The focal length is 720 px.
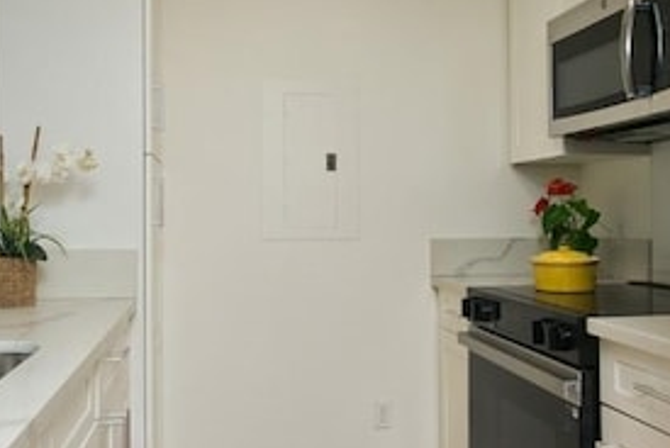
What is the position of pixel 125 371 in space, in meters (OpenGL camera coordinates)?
(-0.60, -0.42, -2.07)

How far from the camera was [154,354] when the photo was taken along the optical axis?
95.9 inches

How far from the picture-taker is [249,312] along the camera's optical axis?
2.76 meters

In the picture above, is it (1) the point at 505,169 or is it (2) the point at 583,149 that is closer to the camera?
(2) the point at 583,149

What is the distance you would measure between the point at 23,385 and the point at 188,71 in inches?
72.4

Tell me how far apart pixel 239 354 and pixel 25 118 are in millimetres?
1146

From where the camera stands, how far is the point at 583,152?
2479mm

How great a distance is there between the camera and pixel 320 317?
9.25 feet

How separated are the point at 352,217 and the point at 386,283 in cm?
30

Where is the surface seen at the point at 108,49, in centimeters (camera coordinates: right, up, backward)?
(-71, 54, -224)

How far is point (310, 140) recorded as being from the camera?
2.80 m

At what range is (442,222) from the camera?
2897 millimetres

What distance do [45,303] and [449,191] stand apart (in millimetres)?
1568

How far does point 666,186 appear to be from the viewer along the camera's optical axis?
94.2 inches

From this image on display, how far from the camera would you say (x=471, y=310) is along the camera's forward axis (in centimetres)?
231

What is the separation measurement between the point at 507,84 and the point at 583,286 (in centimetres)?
103

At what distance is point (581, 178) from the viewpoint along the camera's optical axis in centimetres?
293

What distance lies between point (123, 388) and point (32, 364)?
823 mm

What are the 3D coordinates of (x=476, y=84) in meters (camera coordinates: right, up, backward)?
(0.58, 0.57, -2.92)

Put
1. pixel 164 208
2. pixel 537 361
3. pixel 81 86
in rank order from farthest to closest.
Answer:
pixel 164 208 → pixel 81 86 → pixel 537 361

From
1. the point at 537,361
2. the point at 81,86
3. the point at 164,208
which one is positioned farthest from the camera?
the point at 164,208

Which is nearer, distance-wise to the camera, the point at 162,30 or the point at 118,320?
the point at 118,320
